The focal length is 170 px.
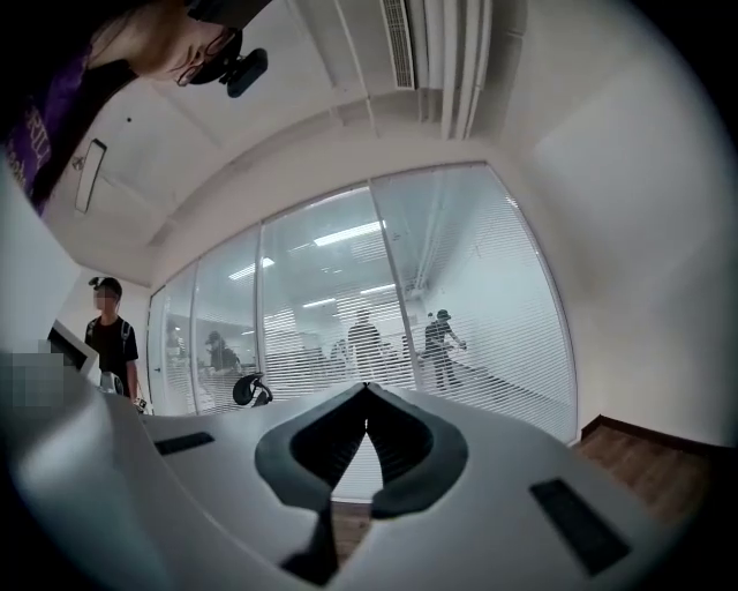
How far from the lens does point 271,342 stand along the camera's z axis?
114.8 cm

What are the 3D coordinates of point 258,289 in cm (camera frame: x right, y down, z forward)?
(-89.6, -5.9, 127.3)

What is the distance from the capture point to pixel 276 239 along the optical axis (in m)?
1.356

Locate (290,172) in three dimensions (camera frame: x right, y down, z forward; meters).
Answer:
(-0.844, -1.322, 1.529)

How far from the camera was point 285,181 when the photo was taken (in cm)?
150.5

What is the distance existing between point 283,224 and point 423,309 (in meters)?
1.353

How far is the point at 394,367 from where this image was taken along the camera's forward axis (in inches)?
37.65

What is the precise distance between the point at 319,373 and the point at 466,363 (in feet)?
2.918

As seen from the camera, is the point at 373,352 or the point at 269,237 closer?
the point at 373,352

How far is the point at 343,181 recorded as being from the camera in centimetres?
133.6

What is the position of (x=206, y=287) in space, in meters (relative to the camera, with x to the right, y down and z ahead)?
(-1.726, -0.090, 1.451)

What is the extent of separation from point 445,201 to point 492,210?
1.189ft

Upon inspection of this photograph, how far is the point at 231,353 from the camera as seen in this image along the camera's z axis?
1.203 metres

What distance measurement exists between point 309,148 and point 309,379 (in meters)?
2.322

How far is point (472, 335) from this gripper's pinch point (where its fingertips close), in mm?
1023

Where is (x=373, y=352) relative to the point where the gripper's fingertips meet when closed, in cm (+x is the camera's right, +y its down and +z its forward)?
(3.0, 27.9, 89.2)

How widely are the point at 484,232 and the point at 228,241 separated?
92.58 inches

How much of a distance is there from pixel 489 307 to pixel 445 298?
0.917 ft

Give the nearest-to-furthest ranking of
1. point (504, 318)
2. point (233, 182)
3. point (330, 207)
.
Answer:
point (504, 318), point (330, 207), point (233, 182)

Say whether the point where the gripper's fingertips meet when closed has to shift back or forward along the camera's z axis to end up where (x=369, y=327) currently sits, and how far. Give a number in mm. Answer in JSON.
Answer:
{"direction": "forward", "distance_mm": 929}

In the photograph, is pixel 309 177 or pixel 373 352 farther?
pixel 309 177

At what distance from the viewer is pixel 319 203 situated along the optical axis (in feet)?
4.412

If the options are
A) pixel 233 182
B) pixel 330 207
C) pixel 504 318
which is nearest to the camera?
pixel 504 318

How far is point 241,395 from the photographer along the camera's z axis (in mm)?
702

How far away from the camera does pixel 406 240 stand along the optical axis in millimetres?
1116

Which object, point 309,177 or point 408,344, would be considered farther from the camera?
point 309,177

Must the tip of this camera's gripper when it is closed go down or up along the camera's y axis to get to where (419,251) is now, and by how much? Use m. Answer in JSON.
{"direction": "up", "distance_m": 0.347}
